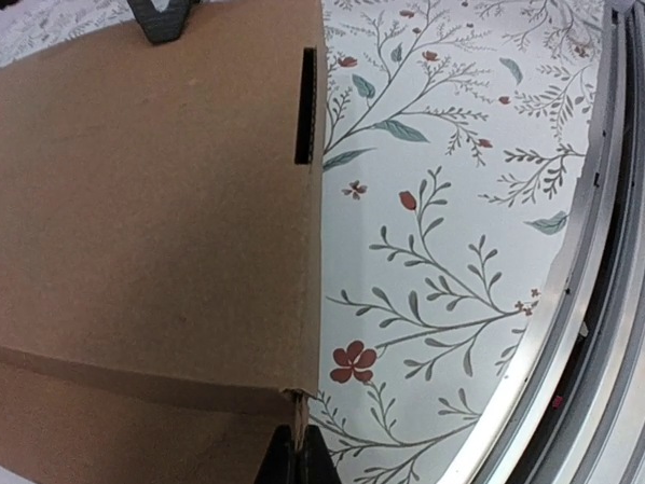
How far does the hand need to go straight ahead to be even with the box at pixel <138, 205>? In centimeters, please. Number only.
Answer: 4.0
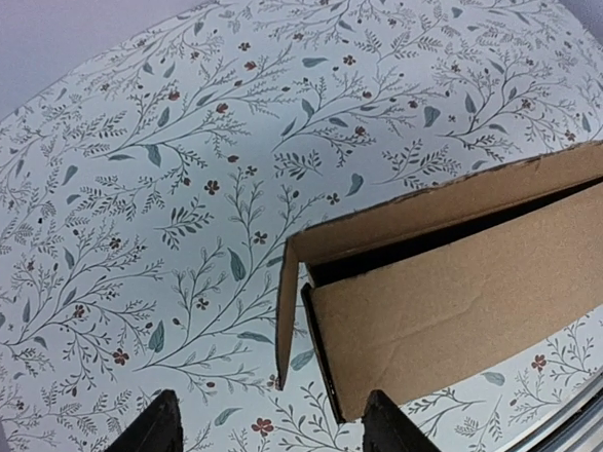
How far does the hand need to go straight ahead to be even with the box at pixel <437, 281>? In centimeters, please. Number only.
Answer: 5.3
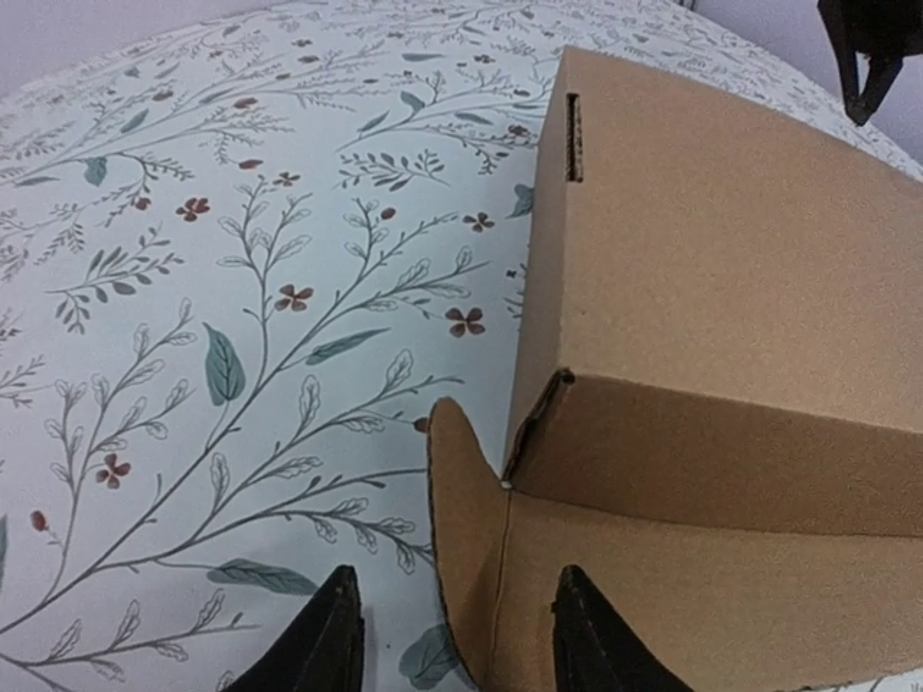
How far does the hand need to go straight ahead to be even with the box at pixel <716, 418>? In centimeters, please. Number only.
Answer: 1.4
